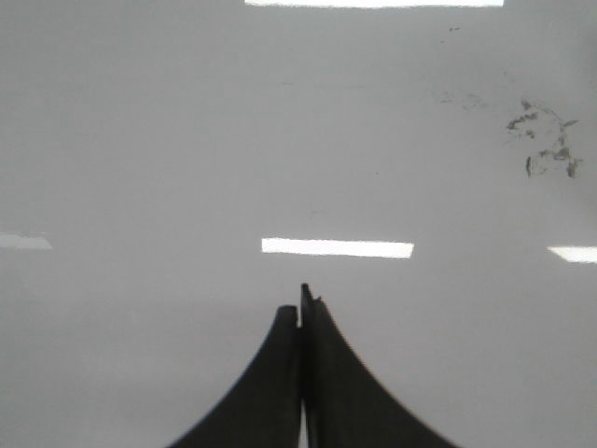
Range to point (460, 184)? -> 13.3 inches
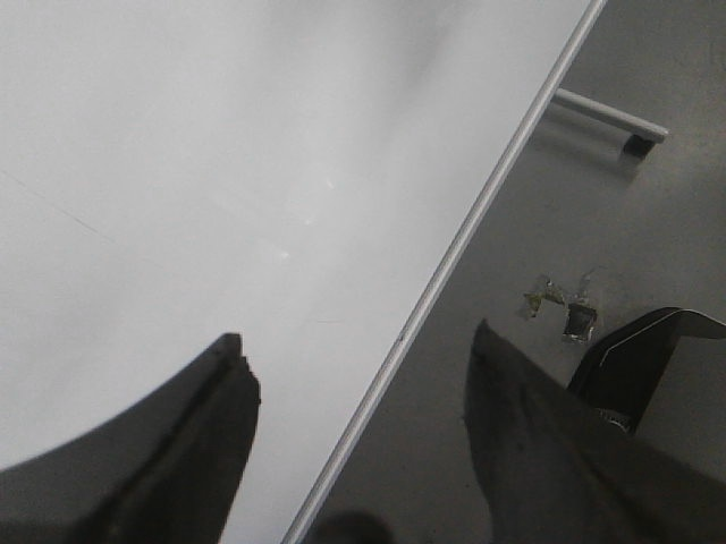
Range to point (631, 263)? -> 44.0 inches
